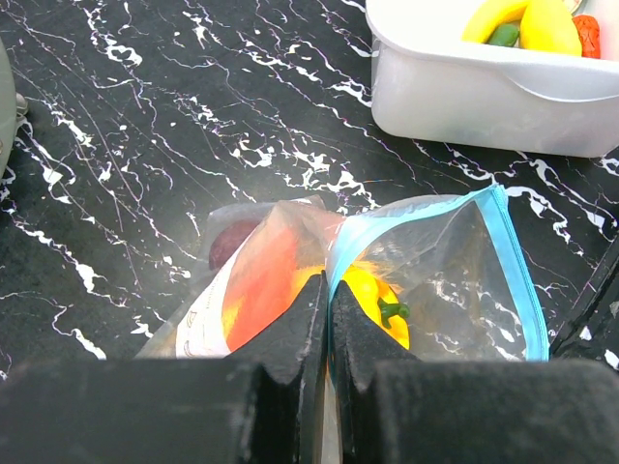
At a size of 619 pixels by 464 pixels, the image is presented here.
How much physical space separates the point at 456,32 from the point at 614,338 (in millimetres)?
376

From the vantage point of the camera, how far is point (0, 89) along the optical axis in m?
0.371

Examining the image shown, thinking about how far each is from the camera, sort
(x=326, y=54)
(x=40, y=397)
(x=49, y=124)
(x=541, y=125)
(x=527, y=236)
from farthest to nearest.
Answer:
(x=326, y=54)
(x=49, y=124)
(x=527, y=236)
(x=541, y=125)
(x=40, y=397)

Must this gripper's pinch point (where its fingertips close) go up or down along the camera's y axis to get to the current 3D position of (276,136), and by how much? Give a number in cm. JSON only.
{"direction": "up", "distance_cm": 11.7}

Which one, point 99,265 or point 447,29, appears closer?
point 99,265

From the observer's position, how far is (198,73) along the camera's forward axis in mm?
458

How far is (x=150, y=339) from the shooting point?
34.6 cm

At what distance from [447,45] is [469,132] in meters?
0.122

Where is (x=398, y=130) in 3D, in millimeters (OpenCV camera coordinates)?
(89, -101, 409)

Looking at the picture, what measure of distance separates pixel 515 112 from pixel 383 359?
1.137 ft

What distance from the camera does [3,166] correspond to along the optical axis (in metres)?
0.379

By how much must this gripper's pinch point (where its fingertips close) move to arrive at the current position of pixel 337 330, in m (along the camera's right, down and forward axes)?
(-0.001, 0.003, -0.049)

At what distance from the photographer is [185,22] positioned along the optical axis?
0.487m

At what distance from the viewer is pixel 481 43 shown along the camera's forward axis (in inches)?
18.07

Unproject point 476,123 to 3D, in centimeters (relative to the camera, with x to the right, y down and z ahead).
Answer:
(15.4, -10.0, 37.7)

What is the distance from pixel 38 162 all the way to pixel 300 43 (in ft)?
0.978

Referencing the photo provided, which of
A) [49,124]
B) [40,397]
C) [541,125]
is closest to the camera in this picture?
[40,397]

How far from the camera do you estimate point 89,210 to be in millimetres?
391

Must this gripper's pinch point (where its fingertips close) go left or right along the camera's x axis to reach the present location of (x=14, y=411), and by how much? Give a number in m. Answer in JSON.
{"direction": "left", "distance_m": 0.030}

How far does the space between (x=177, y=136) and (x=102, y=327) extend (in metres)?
0.193

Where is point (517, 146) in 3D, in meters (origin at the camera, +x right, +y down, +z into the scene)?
(0.212, -0.087, 0.413)

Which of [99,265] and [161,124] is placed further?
[161,124]

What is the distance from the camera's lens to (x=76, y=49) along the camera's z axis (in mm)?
466

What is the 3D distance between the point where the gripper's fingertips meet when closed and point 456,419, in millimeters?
118

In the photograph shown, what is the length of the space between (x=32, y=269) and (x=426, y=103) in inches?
14.44

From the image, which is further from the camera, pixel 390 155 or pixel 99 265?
pixel 390 155

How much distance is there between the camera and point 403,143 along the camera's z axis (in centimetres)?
43.2
